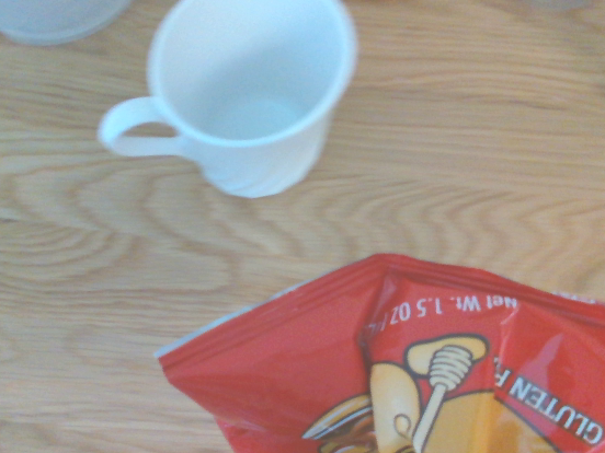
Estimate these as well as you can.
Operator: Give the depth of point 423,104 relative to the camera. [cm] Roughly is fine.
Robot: Approximately 36 cm.
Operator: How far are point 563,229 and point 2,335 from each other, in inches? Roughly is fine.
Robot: They're about 11 in apart.
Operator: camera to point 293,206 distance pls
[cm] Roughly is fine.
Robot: 35 cm from the camera.
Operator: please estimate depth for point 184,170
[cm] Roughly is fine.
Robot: Point 184,170 sits about 35 cm away.
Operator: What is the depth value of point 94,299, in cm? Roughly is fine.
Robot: Estimated at 33 cm.
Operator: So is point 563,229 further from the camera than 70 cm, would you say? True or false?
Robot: False.
